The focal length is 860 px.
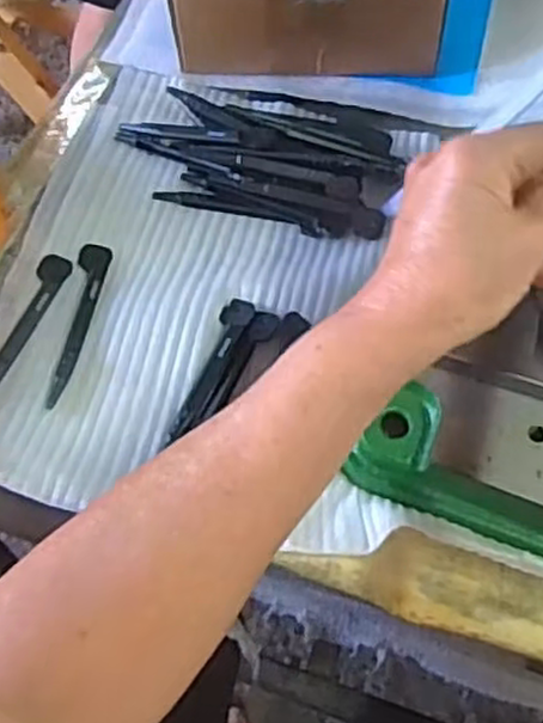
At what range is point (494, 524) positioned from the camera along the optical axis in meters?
0.39

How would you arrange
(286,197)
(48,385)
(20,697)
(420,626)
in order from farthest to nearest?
(286,197) > (48,385) > (420,626) > (20,697)

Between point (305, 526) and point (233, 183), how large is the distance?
0.621 ft

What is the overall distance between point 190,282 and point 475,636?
0.22m

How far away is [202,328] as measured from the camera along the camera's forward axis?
436 mm

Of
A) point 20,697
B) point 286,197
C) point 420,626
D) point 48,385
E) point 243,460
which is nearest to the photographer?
point 20,697

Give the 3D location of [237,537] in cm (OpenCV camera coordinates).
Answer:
(-1.2, 6.0, 30.0)

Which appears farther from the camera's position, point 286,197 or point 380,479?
point 286,197

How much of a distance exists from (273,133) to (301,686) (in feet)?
1.58

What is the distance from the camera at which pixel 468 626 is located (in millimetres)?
368

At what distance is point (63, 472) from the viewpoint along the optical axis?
39.2 centimetres

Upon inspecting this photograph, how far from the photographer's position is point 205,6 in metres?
0.47

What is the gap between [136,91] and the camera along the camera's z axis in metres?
0.51

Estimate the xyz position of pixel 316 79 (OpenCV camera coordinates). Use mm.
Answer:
(27, -170, 510)

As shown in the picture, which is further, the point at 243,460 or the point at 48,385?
the point at 48,385

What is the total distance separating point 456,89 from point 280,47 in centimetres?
10.7

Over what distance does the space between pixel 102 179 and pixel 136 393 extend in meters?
0.14

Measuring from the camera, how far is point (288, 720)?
842 mm

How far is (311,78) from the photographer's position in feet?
1.67

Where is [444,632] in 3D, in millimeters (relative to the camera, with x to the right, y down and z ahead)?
(75, 117, 379)

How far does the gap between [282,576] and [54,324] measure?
16.8 centimetres

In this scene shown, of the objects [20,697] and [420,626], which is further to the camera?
[420,626]

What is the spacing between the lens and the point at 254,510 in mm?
301
